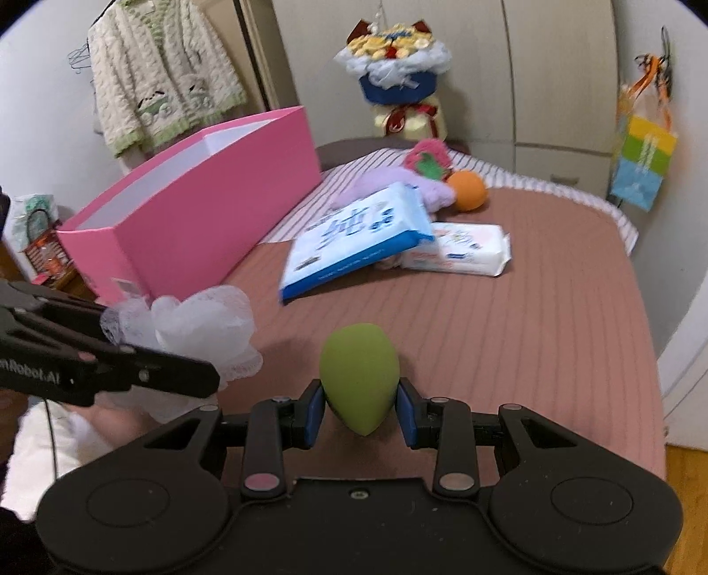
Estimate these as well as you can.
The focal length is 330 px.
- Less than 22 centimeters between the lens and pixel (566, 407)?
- yes
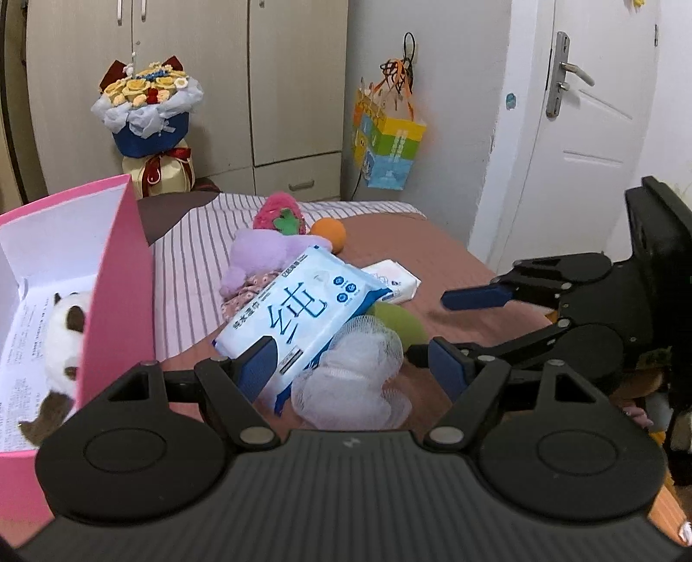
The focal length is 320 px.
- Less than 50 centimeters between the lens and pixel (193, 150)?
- no
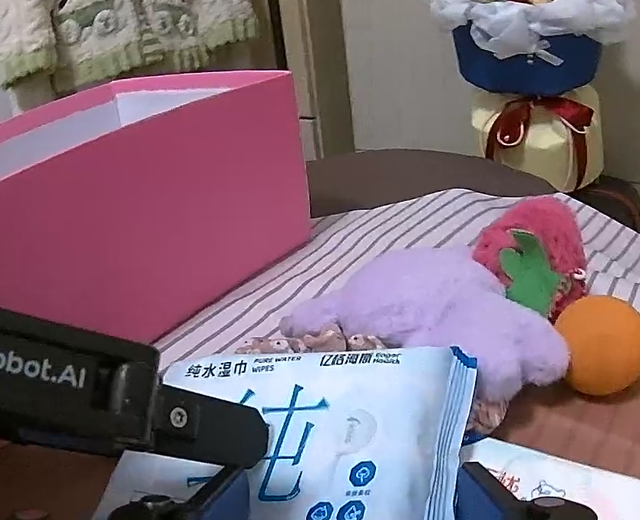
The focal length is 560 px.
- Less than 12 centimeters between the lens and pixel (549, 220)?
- no
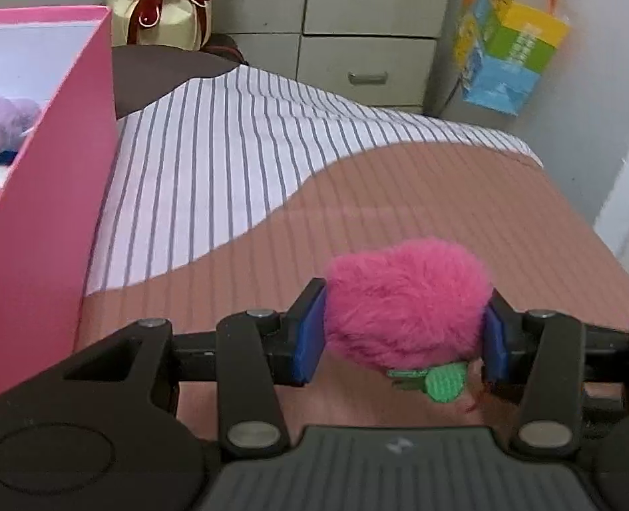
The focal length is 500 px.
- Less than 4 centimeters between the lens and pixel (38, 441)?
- no
